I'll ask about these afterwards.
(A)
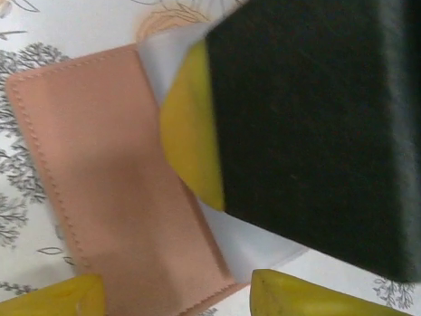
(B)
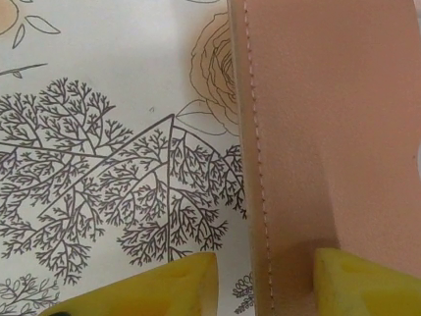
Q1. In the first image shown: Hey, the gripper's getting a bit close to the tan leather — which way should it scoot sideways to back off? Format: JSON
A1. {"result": "right"}

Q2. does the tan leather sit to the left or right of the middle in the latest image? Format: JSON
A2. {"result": "right"}

